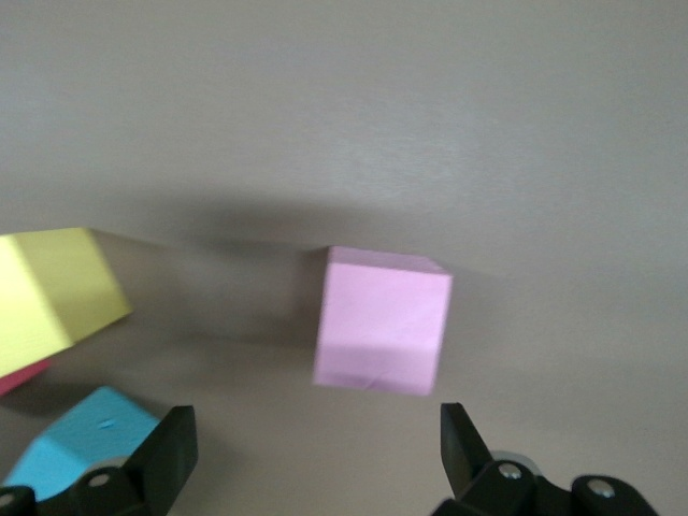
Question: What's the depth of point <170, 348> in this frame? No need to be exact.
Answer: about 0.27 m

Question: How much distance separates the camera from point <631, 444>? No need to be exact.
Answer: about 0.28 m

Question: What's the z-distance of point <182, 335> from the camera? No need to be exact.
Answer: about 0.26 m

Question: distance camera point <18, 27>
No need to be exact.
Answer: about 0.23 m

